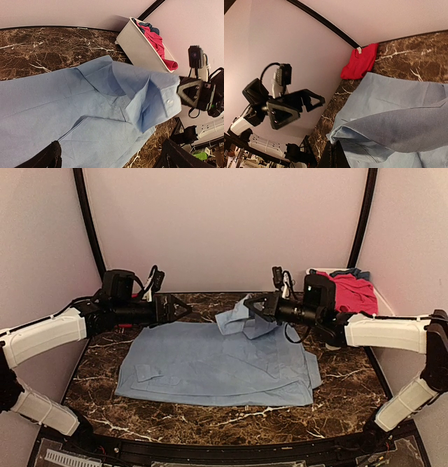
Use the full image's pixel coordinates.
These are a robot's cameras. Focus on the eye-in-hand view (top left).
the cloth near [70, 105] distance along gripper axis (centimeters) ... 20.9
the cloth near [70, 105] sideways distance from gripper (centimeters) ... 11.3 to the left
